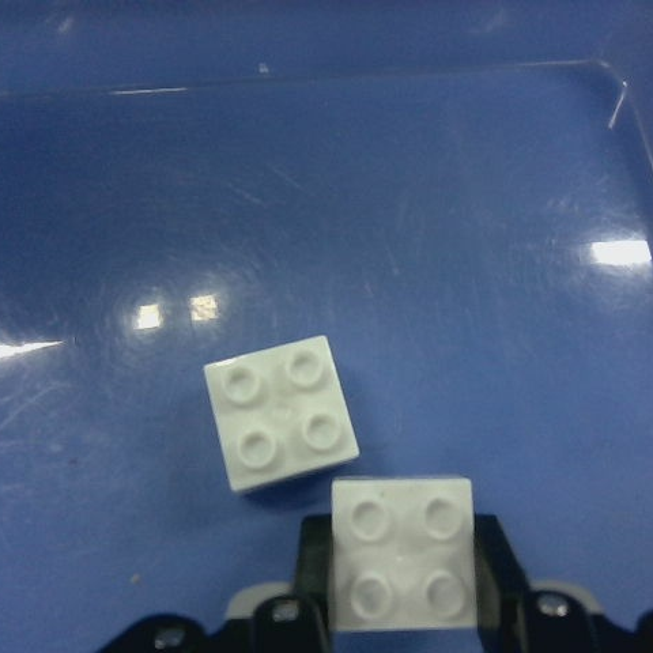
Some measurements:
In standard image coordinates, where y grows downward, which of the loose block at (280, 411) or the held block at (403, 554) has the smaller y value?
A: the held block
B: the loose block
B: the loose block

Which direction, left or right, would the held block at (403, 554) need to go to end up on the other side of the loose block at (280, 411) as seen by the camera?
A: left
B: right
A: left

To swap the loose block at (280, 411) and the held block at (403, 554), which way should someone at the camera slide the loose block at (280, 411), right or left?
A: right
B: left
A: right

